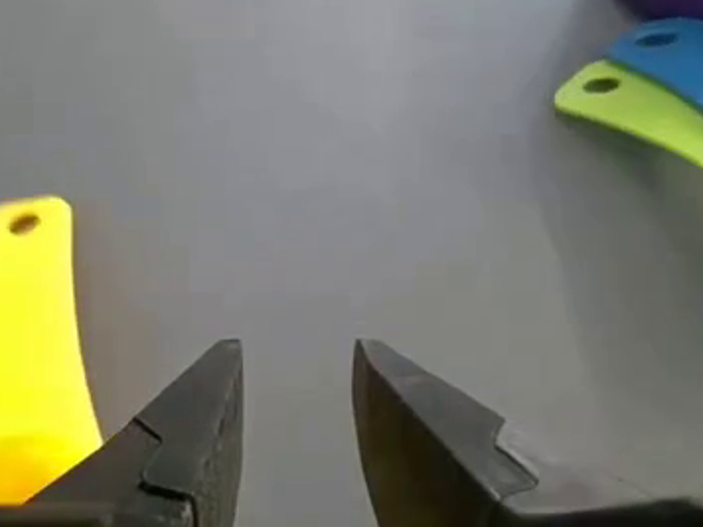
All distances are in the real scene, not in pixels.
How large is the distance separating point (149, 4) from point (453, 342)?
0.523 feet

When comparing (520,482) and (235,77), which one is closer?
(520,482)

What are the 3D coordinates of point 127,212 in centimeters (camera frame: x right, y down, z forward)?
(-7.0, -1.6, 19.3)

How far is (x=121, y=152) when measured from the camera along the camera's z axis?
201 mm

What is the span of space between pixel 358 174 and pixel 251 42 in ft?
0.210

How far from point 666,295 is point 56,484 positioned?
0.591 feet

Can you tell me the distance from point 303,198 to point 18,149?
0.096m

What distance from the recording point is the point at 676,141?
0.184m

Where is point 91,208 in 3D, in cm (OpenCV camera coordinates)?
(-8.1, -1.7, 19.2)

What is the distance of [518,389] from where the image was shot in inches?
7.15

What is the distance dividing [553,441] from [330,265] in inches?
2.98

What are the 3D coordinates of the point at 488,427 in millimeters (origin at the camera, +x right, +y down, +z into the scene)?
(15, 19, 77)

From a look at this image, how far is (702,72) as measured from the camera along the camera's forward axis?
0.651 feet

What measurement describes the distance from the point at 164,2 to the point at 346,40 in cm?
6.8

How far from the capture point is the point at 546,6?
236 millimetres

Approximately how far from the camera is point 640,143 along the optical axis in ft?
0.708

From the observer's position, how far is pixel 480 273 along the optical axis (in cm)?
19.4

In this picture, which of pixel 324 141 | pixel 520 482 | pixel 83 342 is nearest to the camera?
pixel 520 482

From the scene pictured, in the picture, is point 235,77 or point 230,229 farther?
point 235,77

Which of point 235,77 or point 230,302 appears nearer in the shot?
point 230,302

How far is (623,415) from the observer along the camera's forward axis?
0.595ft

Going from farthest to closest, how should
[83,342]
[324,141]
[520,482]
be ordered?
[324,141]
[83,342]
[520,482]

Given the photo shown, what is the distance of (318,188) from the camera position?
0.201 metres
